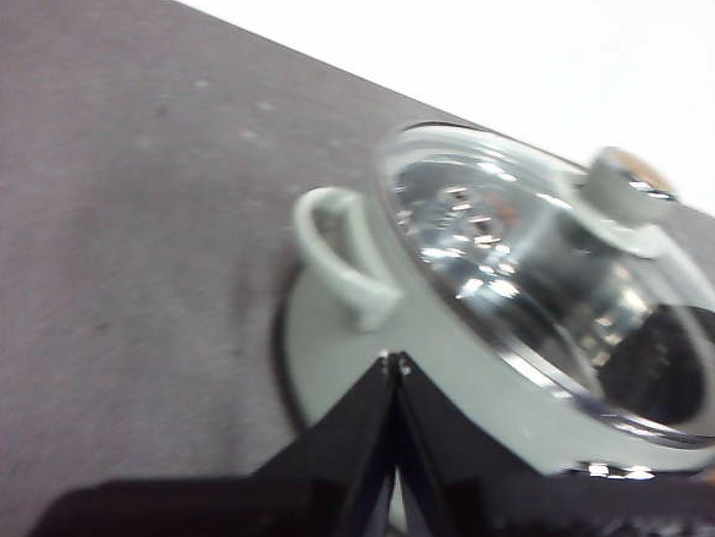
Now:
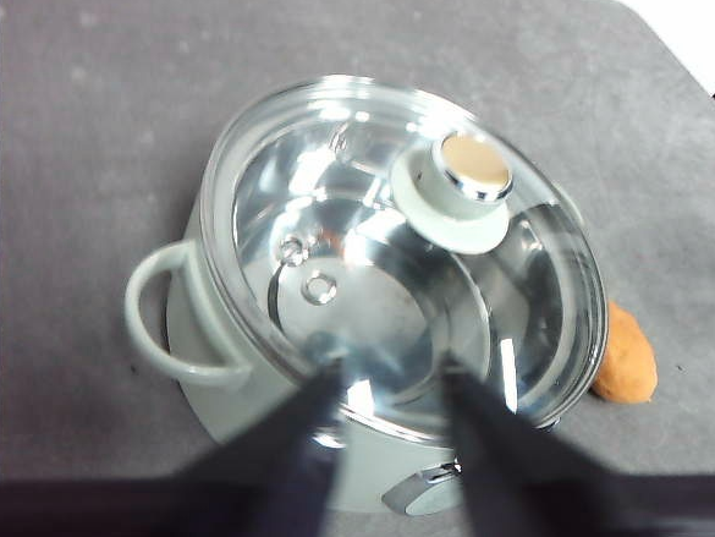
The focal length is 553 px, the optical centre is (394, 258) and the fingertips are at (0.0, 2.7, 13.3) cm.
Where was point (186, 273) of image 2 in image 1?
[347, 218]
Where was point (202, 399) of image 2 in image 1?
[311, 360]
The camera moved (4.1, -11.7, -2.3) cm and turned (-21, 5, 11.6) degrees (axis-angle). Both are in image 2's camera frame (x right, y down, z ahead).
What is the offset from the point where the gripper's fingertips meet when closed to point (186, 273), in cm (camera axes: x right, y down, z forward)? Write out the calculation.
In image 1: (347, 218)
Lens distortion: small
With the camera's turn undone = (347, 218) rotated by (21, -5, -11.6) degrees = (261, 15)
Shift in y = 15 − 273 = -258 px
Pixels from centre = 15 − 258 = -243 px
Depth = (focal length × move down − pixels from centre × move ahead) ÷ shift = (553 × (-11.7) − (-243) × (-2.3)) ÷ (-258) = (-6470.1 − 558.9) ÷ (-258) = -7029 ÷ (-258) = 27.2 cm
Right of the camera = (x − centre x) × depth ÷ focal length = (186 − 394) × 27.2 ÷ 553 = -10.2 cm
Down from the camera = (y − centre y) × depth ÷ focal length = (273 − 258) × 27.2 ÷ 553 = 0.7 cm
From the fingertips = (right, down, depth) − fingertips = (-10.2, 0.7, 27.2) − (0.0, 2.7, 13.3) = (-10.2, -2.0, 13.9) cm
Is that point where the fingertips would close? no
